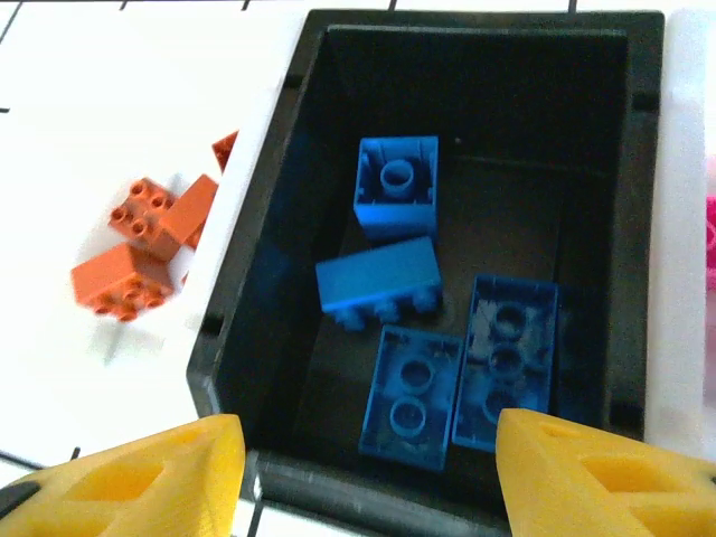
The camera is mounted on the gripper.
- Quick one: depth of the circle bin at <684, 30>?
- This photo doesn't show any circle bin.
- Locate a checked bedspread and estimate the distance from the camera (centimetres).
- I can't find the checked bedspread in this picture.
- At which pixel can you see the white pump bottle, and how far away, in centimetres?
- I can't tell, because I don't see any white pump bottle.
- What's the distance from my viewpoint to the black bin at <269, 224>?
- 14.4 centimetres from the camera.
